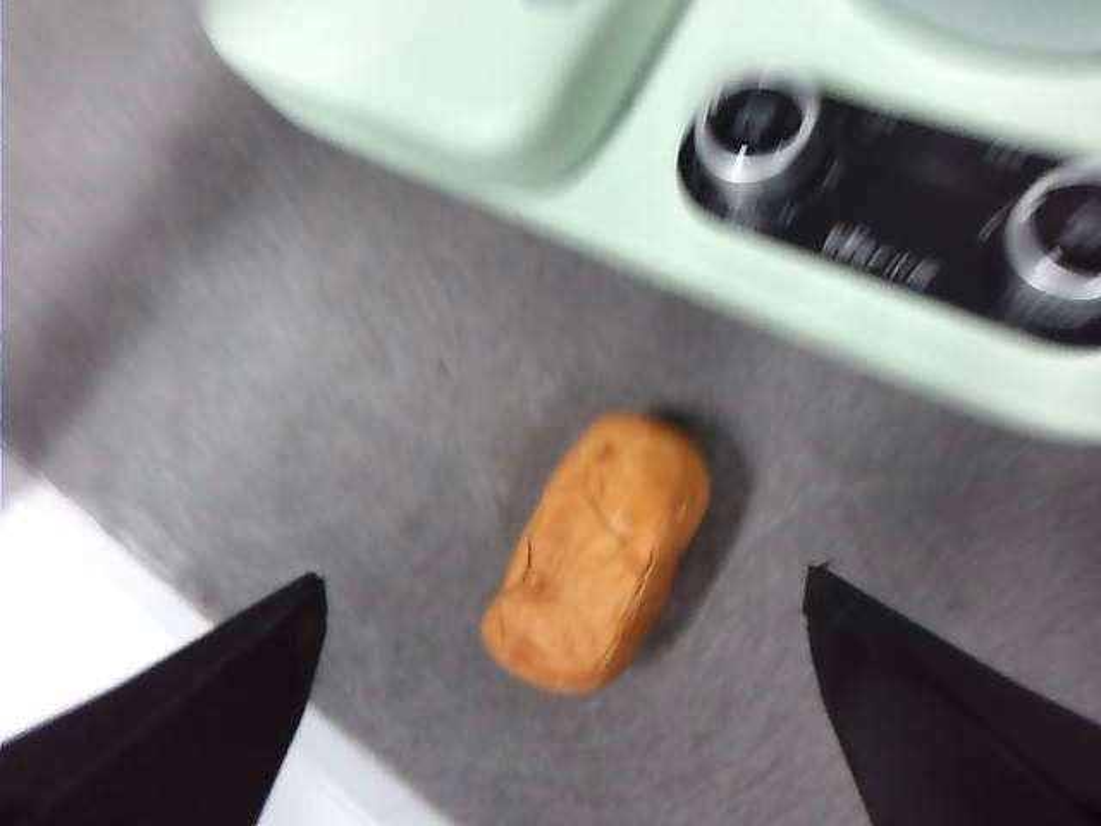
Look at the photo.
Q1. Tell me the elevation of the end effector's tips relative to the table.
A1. 15.1 centimetres

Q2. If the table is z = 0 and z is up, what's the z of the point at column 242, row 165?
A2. 0.0 centimetres

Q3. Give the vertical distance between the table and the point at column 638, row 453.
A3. 4.1 centimetres

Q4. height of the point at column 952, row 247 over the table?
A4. 5.7 centimetres

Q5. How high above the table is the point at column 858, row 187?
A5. 5.6 centimetres

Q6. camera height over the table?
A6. 27.0 centimetres

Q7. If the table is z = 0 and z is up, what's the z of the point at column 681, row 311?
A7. 0.0 centimetres

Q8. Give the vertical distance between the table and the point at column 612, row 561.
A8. 4.8 centimetres

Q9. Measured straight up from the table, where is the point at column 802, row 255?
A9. 5.6 centimetres

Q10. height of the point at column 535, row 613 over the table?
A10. 4.8 centimetres

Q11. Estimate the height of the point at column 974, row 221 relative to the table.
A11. 5.7 centimetres

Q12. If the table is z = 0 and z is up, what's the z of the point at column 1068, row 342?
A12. 5.6 centimetres

